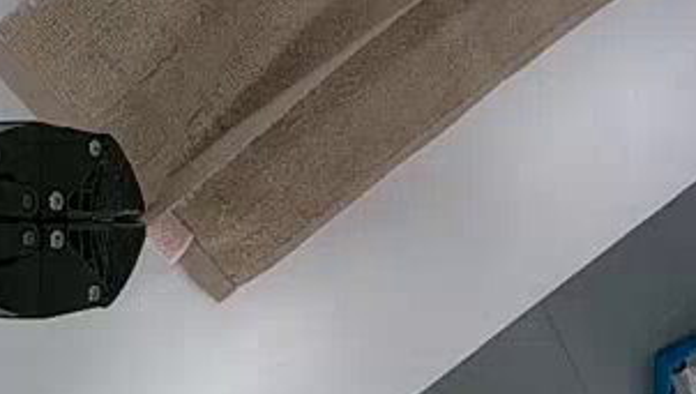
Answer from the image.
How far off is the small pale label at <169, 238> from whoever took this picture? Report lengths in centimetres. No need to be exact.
Maybe 27cm.

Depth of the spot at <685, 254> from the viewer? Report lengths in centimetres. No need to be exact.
About 164cm from the camera.

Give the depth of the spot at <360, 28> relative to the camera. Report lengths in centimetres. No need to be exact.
Its depth is about 28cm.

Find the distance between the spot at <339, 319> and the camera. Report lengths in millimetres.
It's roughly 327mm from the lens.

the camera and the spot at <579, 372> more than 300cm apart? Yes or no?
no

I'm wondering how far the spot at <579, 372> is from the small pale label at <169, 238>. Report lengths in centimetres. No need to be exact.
They're about 170cm apart.

